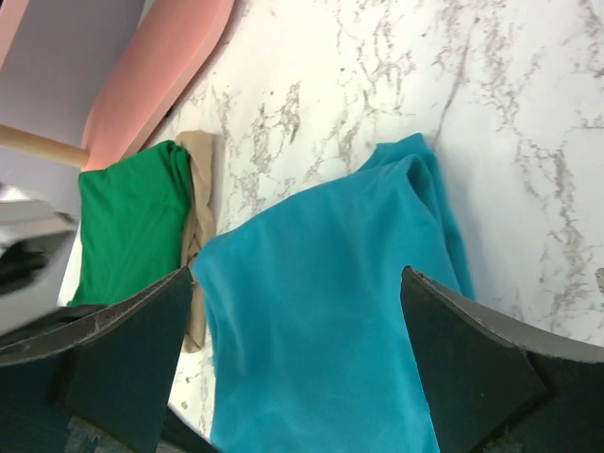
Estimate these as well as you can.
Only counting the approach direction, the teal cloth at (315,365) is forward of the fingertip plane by 0.010 m.
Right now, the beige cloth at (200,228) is 0.264 m from the gripper tips.
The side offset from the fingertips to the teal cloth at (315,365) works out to 0.012 m to the right.
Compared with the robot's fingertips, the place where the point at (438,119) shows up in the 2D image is higher.
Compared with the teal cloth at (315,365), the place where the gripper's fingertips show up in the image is higher.
